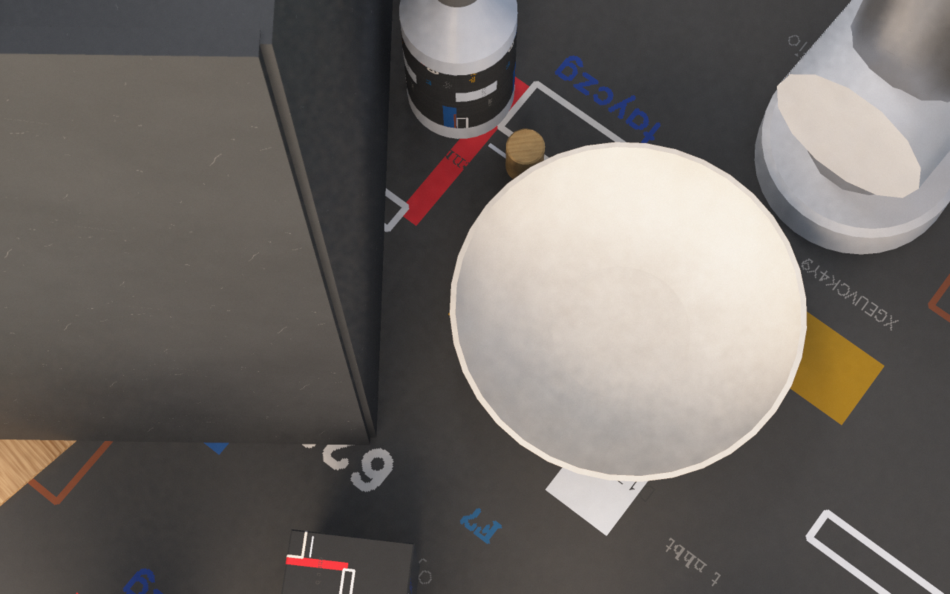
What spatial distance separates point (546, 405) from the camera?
0.921 m

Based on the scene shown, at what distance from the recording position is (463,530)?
2.986ft

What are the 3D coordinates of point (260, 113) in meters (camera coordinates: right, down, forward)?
(-0.066, -0.056, 0.506)

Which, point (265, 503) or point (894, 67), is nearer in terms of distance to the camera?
point (894, 67)

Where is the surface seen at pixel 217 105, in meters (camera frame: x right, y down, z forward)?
(-0.078, -0.058, 0.501)

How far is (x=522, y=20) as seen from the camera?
39.73 inches

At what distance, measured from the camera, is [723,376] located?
92.6 centimetres

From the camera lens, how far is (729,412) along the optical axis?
0.909 metres

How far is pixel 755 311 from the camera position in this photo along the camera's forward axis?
92.9 centimetres

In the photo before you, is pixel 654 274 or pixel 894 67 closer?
pixel 894 67

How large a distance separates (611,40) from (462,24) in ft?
0.515

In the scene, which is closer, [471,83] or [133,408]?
[133,408]

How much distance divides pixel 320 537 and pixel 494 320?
0.555ft

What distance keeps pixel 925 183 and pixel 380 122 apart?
1.018 feet

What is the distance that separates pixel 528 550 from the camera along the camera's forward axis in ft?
2.974

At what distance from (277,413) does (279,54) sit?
0.397m

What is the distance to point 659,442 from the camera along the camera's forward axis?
910 mm

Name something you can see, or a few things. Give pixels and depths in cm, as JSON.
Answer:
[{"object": "cylinder", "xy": [523, 151], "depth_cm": 95.0}]
